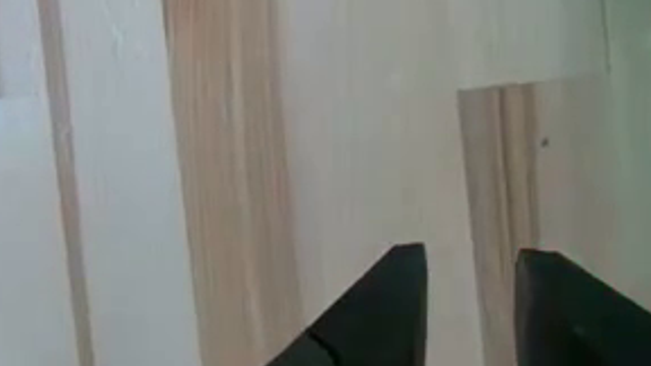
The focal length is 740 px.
Pixel (x=609, y=1) appears at a camera distance of 7.8 in.
The direct distance between pixel (x=392, y=111) and pixel (x=367, y=193) works out to 1.0 in.
As the crow flies, pixel (x=385, y=218) to pixel (x=369, y=125) is 1.1 in.
Along the camera's viewing axis, pixel (x=369, y=125) is 8.7 in out.
In this image, the depth of pixel (x=550, y=39) is roughly 8.0 in.
Pixel (x=532, y=30) lies at a distance from pixel (x=609, y=1) of about 0.9 in.
